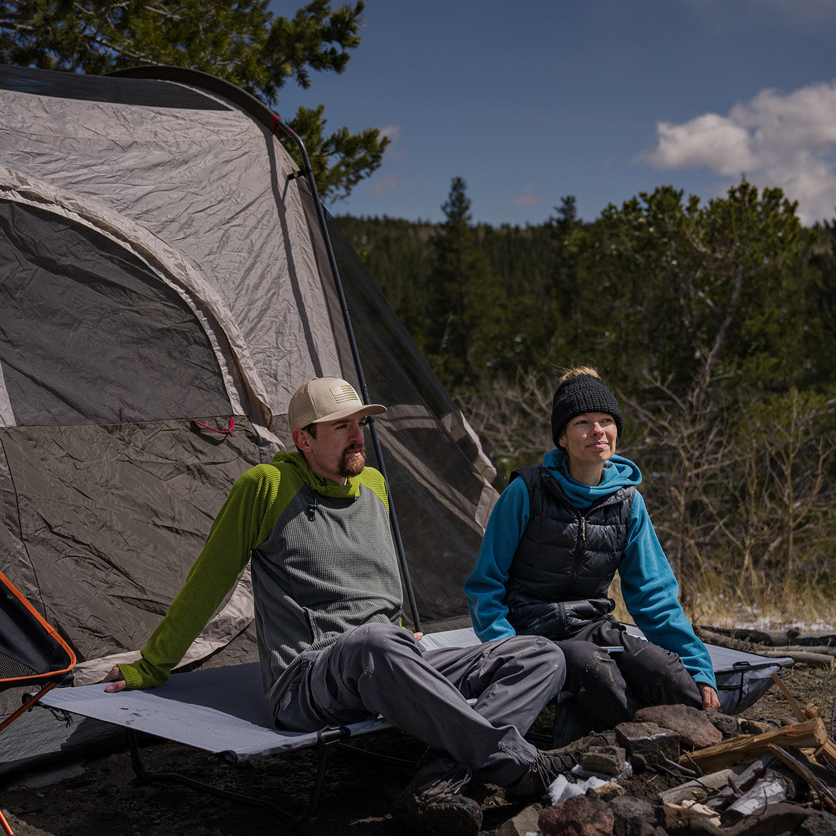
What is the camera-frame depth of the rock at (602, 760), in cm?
213.5
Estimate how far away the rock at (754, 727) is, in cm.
227.3
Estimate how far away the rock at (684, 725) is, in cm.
225.4
